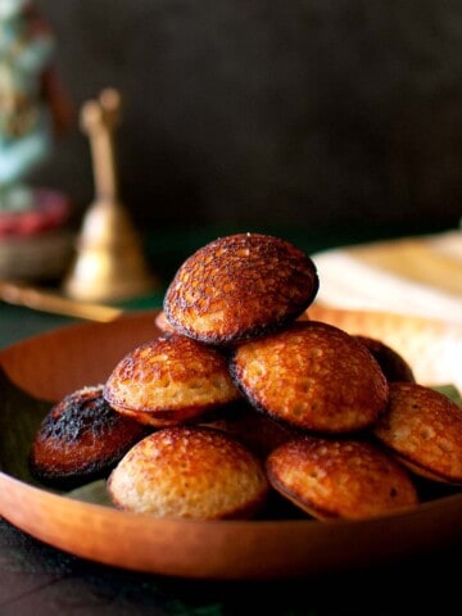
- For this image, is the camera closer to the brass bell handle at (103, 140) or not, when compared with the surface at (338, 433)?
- no
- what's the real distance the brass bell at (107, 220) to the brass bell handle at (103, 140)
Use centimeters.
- 4.5 cm
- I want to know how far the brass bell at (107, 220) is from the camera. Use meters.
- 0.802 m
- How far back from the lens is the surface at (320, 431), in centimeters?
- 46.0 cm
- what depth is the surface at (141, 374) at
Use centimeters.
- 47.5 cm
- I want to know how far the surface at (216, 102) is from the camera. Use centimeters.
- 91.5 cm
